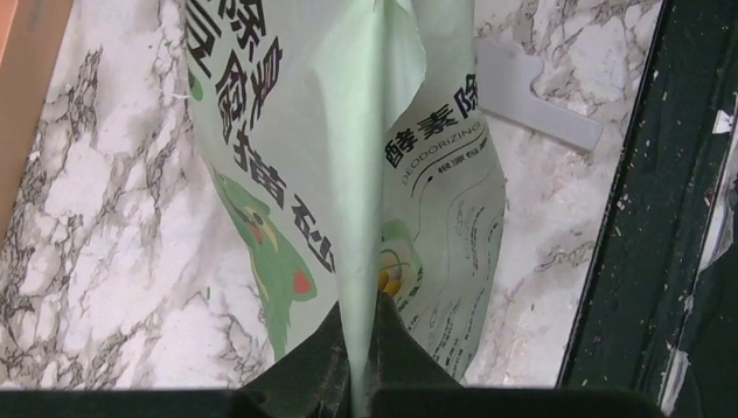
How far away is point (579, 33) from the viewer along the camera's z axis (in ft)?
1.146

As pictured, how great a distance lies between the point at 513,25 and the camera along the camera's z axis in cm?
35.5

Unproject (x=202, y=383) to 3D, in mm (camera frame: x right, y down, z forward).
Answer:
(-114, 120, 346)

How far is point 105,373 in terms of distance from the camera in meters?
0.353

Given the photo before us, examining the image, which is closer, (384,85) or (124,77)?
(384,85)

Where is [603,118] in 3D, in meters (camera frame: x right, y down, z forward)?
(0.160, -0.062, 0.341)

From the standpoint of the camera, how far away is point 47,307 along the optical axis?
0.363m

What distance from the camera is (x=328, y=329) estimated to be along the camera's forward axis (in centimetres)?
10.9

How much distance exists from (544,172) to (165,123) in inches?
10.58

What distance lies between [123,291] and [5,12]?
225 mm

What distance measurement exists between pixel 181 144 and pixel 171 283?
9.8 centimetres

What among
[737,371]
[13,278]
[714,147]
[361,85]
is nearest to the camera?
[361,85]

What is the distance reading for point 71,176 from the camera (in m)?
0.373

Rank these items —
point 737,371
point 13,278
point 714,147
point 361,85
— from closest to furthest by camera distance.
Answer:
point 361,85
point 737,371
point 714,147
point 13,278

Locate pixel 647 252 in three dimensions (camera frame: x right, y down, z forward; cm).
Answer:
(18.6, 2.9, 32.7)

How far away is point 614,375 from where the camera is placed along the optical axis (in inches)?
12.59

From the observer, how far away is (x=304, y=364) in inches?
3.50

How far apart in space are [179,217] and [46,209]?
0.099 m

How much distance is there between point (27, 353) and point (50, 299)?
41mm

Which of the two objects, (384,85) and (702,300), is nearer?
(384,85)

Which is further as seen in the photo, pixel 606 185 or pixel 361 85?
pixel 606 185

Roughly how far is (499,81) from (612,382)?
216 mm

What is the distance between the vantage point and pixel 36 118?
14.95 inches
